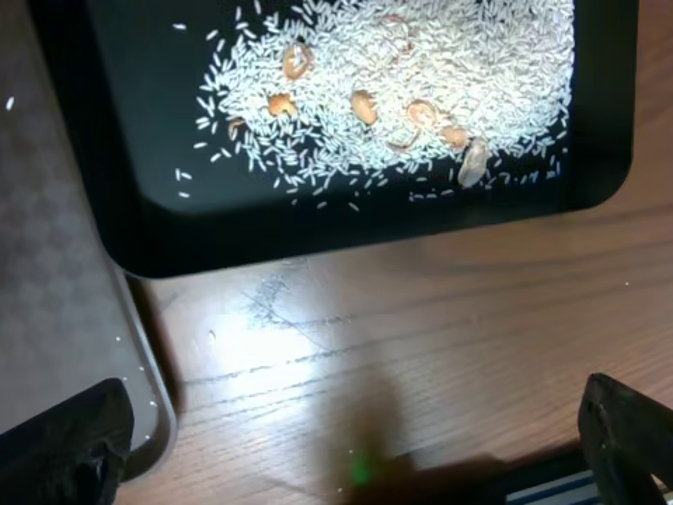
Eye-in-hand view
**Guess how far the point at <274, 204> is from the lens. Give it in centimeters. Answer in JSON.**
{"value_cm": 26.3}

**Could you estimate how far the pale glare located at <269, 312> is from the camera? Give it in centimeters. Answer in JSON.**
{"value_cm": 28.6}

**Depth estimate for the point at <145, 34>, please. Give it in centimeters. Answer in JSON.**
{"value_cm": 23.2}

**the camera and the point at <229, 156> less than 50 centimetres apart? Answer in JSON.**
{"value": true}

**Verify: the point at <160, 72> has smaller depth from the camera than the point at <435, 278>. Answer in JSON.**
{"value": true}

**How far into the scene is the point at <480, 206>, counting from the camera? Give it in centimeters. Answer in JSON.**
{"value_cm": 26.8}

